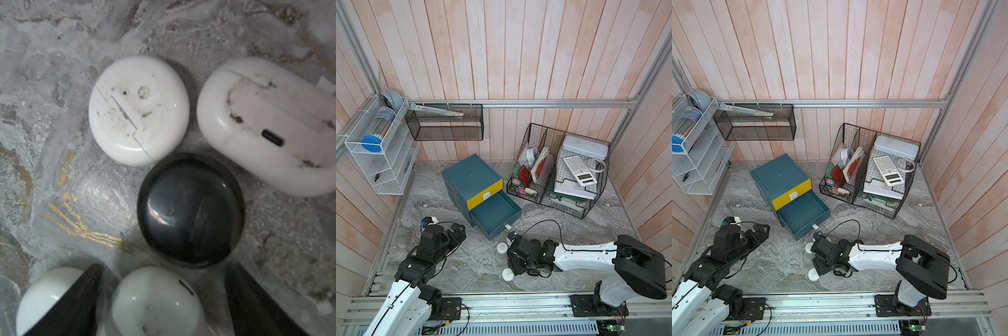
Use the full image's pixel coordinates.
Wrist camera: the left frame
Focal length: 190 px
Tell me the distance from the viewpoint to the black case at [191, 208].
[a] 80 millimeters
[b] 113 millimeters
[a]
in my own camera frame should I move up or down so I'm pointing straight at the scuffed round white case at [138, 110]
[a] up
[b] down
[a]
Please tell me the depth of the scuffed round white case at [138, 110] as seen from the camera.
[a] 25 millimeters
[b] 84 millimeters
[c] 155 millimeters
[d] 45 millimeters
[b]
Move the jaws to point at the black case at [191, 208]: how far each way?
[a] right by 10 millimeters, up by 37 millimeters
[b] right by 10 millimeters, down by 37 millimeters
[a]
Before approaching the pale oval case at [282, 124], how far must I move horizontally and vertically to be lined up?
[a] right by 42 millimeters, down by 69 millimeters
[b] left by 42 millimeters, up by 69 millimeters
[c] right by 42 millimeters, up by 69 millimeters
[d] left by 42 millimeters, down by 69 millimeters
[c]
Sideways move to line up with the scuffed round white case at [138, 110], please. (Unit: mm)
left by 13 millimeters
